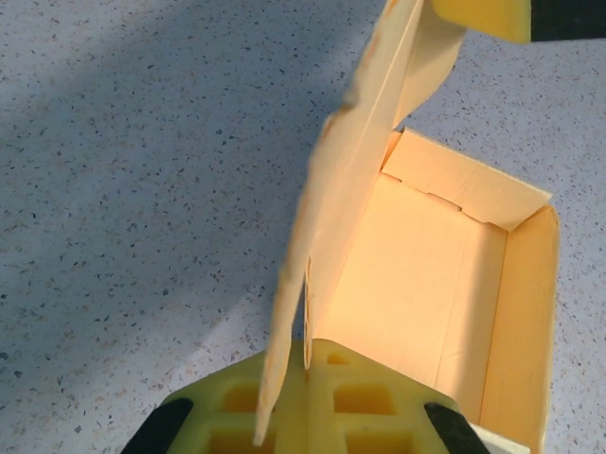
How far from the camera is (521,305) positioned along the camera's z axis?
21.2cm

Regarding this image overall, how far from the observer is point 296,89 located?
0.272 meters

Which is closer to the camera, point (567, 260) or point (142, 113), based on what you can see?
point (142, 113)

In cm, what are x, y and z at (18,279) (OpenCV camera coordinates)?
(-15.1, 2.8, 19.3)

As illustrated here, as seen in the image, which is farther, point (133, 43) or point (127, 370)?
point (133, 43)

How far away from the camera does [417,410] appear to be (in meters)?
0.061

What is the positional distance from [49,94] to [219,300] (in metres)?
0.173

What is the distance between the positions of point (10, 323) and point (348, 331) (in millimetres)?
177

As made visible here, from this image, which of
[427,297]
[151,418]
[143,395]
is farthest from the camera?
[427,297]

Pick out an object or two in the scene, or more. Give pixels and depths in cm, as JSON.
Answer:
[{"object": "orange paper box", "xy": [426, 285], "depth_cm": 22.8}]

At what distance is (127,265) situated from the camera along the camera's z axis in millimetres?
206

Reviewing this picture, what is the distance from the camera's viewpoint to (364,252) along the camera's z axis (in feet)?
0.754

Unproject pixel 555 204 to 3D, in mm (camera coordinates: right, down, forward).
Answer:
(193, -17, 280)

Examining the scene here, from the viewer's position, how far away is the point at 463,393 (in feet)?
0.681

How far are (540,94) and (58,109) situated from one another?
1.235 feet

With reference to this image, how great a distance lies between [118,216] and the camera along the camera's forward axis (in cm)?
21.5

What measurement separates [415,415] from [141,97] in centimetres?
25.3

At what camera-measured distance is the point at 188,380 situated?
0.192 metres
